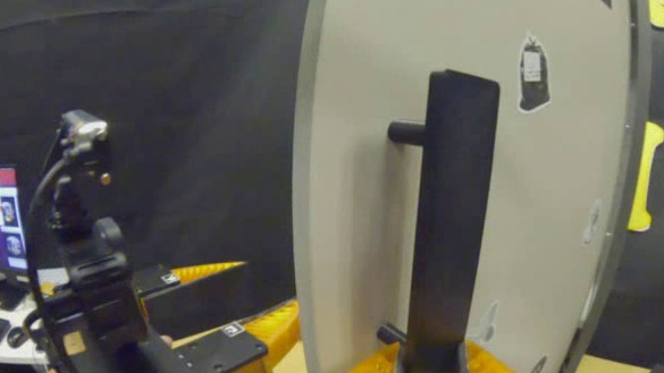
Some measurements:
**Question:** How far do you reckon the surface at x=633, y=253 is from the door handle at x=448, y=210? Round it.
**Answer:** 76 centimetres

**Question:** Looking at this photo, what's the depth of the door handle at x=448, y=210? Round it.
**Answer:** 10 centimetres

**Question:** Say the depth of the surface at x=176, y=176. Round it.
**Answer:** 74 centimetres

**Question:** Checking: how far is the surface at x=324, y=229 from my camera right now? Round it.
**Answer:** 12 centimetres

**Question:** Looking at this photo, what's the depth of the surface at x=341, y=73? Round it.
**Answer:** 11 centimetres

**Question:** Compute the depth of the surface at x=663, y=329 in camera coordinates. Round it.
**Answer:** 49 centimetres

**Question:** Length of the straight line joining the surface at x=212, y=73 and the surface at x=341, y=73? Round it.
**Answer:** 69 centimetres

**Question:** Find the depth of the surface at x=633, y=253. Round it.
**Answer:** 55 centimetres

